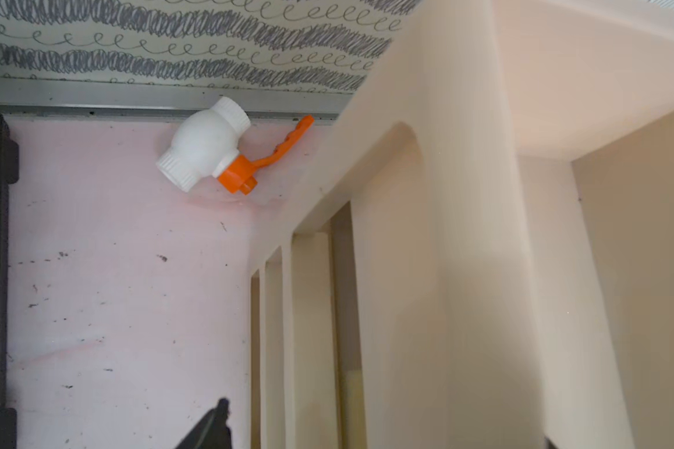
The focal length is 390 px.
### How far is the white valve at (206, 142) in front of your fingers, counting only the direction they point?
~218 millimeters

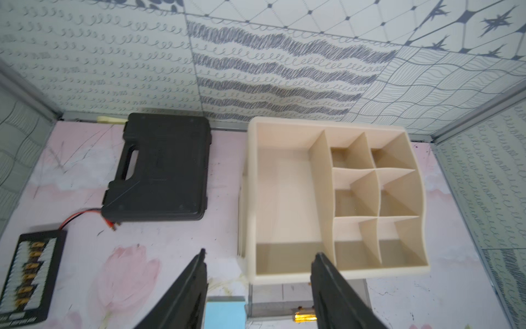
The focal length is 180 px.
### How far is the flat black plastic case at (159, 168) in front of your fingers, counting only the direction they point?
~281 millimeters

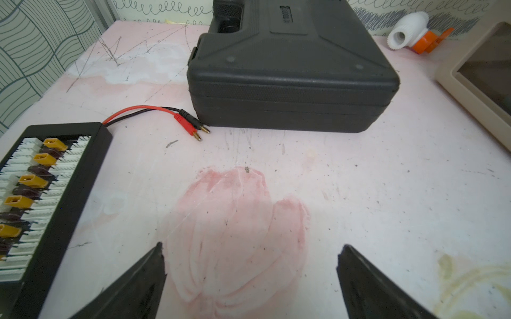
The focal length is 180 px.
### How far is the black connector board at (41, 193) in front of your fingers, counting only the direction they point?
~45 millimeters

